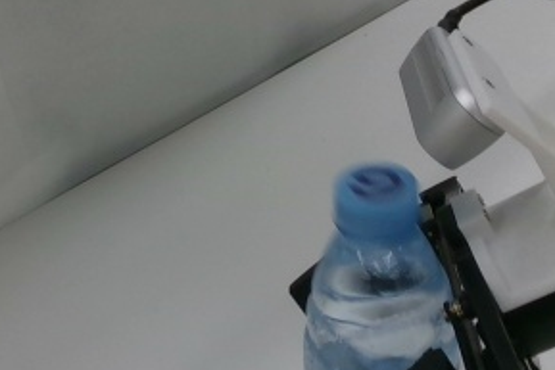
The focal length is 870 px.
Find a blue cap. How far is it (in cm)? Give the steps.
Pixel: (379, 186)
Edge pixels: (335, 201), (419, 201)
Span in pixels = 419 - 335 = 84 px
Physical span ~ 2.9 cm
Depth = focal length * physical span / span in pixels = 870 * 2.9 / 84 = 30.0 cm
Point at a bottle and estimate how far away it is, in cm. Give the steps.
Pixel: (383, 294)
Edge pixels: (309, 298), (446, 281)
Span in pixels = sqrt((446 - 309)**2 + (298 - 281)**2) = 138 px
Physical span ~ 5.1 cm
Depth = focal length * physical span / span in pixels = 870 * 5.1 / 138 = 32.2 cm
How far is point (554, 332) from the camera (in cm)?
28.5
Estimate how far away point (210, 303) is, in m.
0.491
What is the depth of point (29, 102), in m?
0.556
